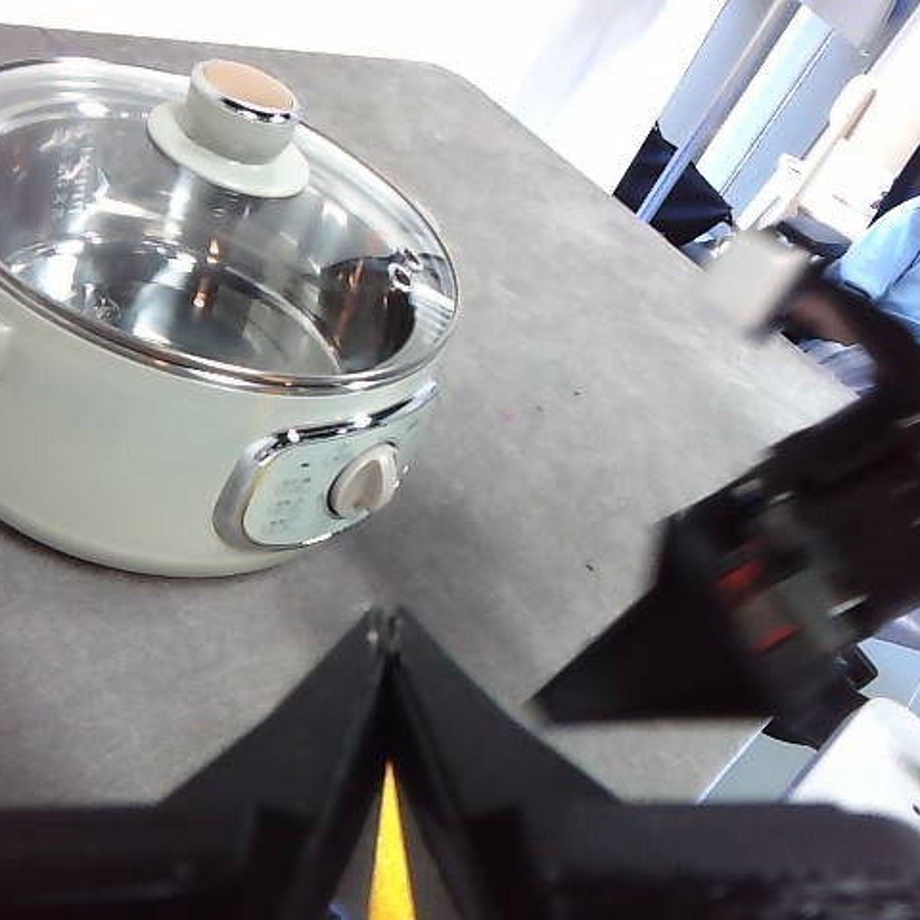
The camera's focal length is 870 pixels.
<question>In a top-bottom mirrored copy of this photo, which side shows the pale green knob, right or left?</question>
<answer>left</answer>
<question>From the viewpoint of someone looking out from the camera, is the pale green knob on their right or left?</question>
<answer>left</answer>
